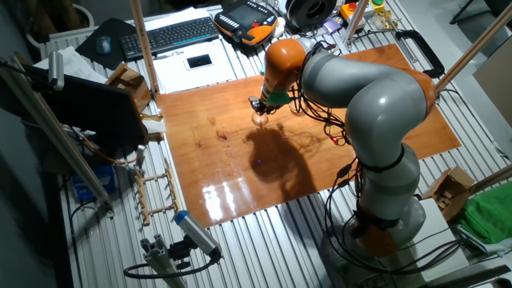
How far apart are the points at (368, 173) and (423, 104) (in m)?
0.213
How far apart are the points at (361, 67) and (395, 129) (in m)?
0.196
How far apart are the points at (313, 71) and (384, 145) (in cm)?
27.0
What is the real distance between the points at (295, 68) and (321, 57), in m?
0.122
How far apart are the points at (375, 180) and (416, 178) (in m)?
0.095
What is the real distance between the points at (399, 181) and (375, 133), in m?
0.175
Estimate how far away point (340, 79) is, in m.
0.874
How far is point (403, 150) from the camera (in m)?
0.819
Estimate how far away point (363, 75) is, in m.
0.856
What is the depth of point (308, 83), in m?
0.930
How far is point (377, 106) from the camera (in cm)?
74.1
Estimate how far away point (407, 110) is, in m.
0.744
